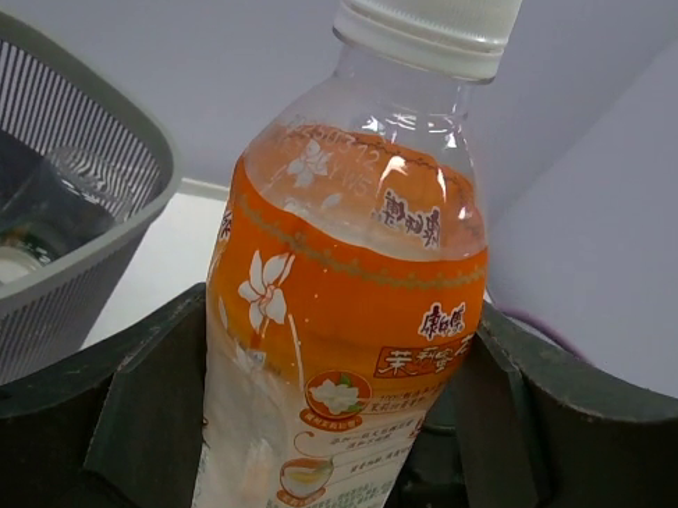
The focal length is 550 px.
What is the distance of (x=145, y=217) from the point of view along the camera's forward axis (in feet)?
1.140

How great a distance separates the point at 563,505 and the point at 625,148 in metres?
1.003

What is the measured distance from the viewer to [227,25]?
2.234ft

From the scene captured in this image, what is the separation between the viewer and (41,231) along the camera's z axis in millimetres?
448

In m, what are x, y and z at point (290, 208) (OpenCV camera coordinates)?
(-0.008, -0.008, 0.094)

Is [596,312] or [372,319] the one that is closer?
[372,319]

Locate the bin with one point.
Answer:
(31, 270)

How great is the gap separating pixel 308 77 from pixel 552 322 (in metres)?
0.627

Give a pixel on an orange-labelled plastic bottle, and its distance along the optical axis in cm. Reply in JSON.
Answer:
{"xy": [351, 298], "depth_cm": 9.1}

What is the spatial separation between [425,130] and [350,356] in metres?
0.044

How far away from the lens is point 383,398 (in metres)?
0.104

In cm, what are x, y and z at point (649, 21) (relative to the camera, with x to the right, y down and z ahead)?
(49.8, -37.2, 83.9)

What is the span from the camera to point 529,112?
93.6cm

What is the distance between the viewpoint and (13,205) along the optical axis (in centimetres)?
46.9

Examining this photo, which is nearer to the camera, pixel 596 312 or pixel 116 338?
pixel 116 338

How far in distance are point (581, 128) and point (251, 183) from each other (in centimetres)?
104.2

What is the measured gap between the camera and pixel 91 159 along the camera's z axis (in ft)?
1.469

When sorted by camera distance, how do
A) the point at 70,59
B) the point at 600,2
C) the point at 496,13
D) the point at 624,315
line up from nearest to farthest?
the point at 496,13
the point at 70,59
the point at 600,2
the point at 624,315

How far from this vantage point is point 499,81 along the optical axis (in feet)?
2.834
